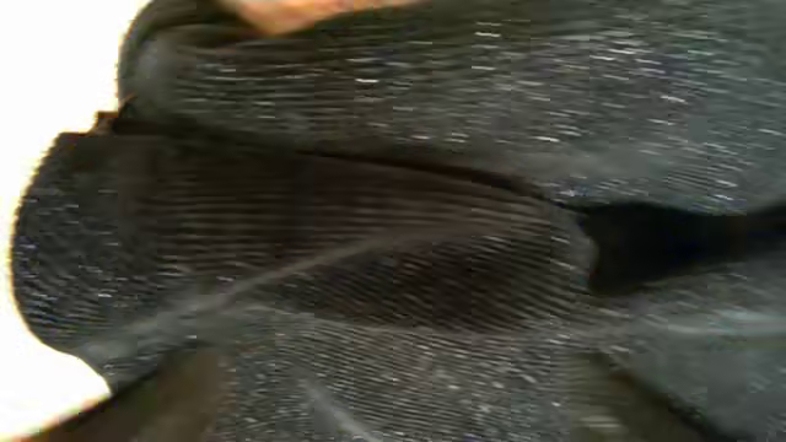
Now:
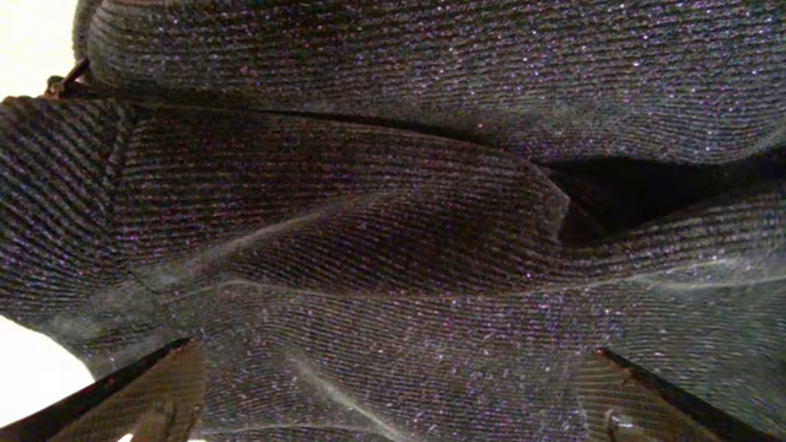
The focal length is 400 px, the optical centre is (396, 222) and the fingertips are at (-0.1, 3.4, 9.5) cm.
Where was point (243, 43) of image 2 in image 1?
[298, 89]
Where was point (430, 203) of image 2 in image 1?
[461, 246]
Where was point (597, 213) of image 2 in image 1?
[624, 264]
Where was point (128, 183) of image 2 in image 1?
[173, 221]
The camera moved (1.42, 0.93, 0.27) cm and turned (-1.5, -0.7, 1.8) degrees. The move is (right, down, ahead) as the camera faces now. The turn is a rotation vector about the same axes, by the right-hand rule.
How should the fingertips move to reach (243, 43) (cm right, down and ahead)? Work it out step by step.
Same point in image 1: (298, 89)
Lens distortion: small
Corrected for the turn = (298, 89) rotated by (1.5, 0.7, -1.8) degrees = (298, 81)
Shift in x = 298 − 243 = 55 px
Pixels from centre = 298 − 396 = -98 px
Depth = (focal length × move right − pixels from centre × move ahead) ÷ shift = (400 × 1.42 − (-98) × 0.27) ÷ 55 = (568 − (-26.46)) ÷ 55 = 594.46 ÷ 55 = 10.8 cm
Right of the camera = (x − centre x) × depth ÷ focal length = (243 − 396) × 10.8 ÷ 400 = -4.1 cm
Down from the camera = (y − centre y) × depth ÷ focal length = (43 − 222) × 10.8 ÷ 400 = -4.8 cm
Offset = (right, down, depth) − fingertips = (-4.1, -4.8, 10.8) − (-0.1, 3.4, 9.5) = (-4.0, -8.2, 1.3) cm
Would the fingertips close on that exact spot? no
